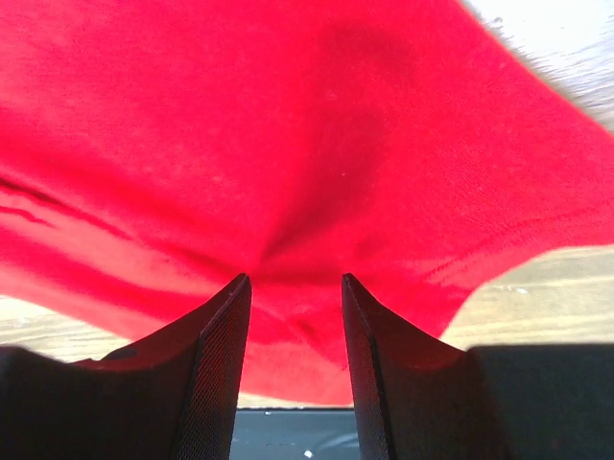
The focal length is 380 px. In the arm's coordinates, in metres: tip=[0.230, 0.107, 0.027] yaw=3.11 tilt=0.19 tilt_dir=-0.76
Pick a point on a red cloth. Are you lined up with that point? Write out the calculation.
Red cloth: at (190, 143)
Spot straight below the gripper: (299, 257)
Error right in the image: about -0.037 m
Error up in the image: about 0.051 m
Image right, in the arm's axes = (cos(yaw), sin(yaw)) = (cos(3.11), sin(3.11)) = (-1.000, 0.032)
Image up, in the arm's axes = (-sin(yaw), cos(yaw)) = (-0.032, -1.000)
Move = error right * image right + error up * image up = -0.037 * (-1.000, 0.032) + 0.051 * (-0.032, -1.000) = (0.035, -0.052) m
Target = tip + move = (0.230, 0.107) + (0.035, -0.052) = (0.265, 0.055) m
Distance to move = sqrt(0.035^2 + (-0.052)^2) = 0.063 m
Lined up (within 0.02 m)? 0.063 >= 0.02, so no
